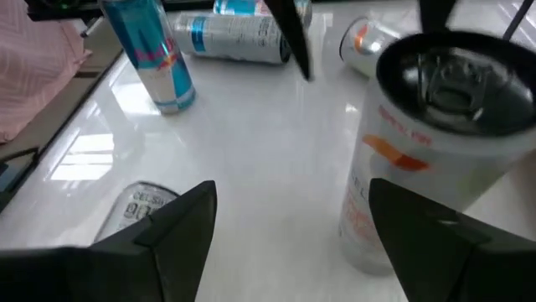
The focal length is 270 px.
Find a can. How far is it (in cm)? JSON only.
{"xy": [136, 17], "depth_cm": 24.0}
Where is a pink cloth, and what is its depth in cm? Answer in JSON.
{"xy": [43, 54], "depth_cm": 179.3}
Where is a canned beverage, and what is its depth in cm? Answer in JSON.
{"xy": [447, 130], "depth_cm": 8.5}
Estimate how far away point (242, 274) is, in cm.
20.7
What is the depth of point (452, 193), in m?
0.102
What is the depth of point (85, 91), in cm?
38.4
